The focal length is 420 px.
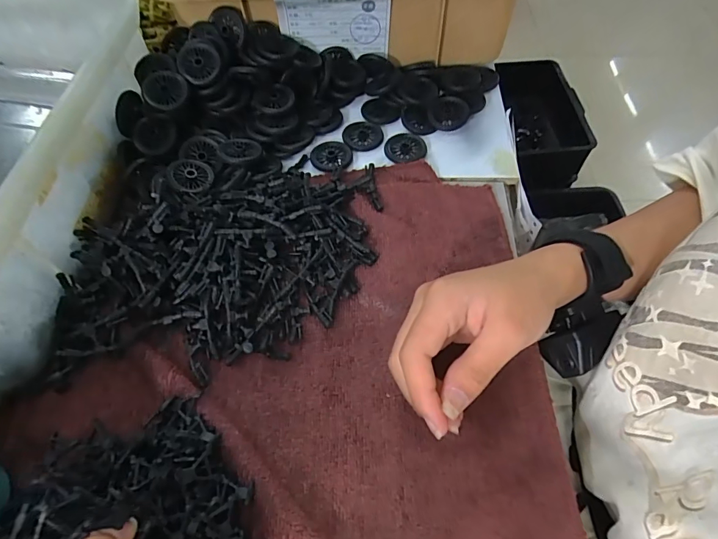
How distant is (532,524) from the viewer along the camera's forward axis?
22.9 cm

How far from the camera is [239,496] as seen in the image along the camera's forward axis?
0.752 feet

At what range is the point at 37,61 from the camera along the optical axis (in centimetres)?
44.0

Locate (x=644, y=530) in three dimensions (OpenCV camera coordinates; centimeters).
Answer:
(13.7, 12.5, 20.2)

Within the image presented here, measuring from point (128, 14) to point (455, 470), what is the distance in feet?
1.488

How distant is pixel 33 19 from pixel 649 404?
0.595m

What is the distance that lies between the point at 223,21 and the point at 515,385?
40.8 cm

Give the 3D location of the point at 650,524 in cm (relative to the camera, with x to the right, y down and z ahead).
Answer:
(13.8, 12.1, 20.0)

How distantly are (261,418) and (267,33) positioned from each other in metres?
0.355

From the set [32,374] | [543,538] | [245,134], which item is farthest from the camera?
[245,134]

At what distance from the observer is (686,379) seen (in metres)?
0.213

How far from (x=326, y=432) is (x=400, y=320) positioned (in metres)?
0.090

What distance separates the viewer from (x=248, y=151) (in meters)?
0.367

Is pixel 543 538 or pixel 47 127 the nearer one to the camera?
pixel 543 538

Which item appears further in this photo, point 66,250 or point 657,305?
point 66,250

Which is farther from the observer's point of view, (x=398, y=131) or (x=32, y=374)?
(x=398, y=131)

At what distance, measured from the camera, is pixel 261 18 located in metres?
0.404

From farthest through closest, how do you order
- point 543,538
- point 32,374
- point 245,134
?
1. point 245,134
2. point 32,374
3. point 543,538

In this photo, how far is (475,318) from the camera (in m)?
0.237

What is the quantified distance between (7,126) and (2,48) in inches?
4.78

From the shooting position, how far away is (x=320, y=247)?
1.051 ft

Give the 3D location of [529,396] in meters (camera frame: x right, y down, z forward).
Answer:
(0.107, 0.080, 0.266)

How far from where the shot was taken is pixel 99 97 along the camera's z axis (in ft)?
1.074
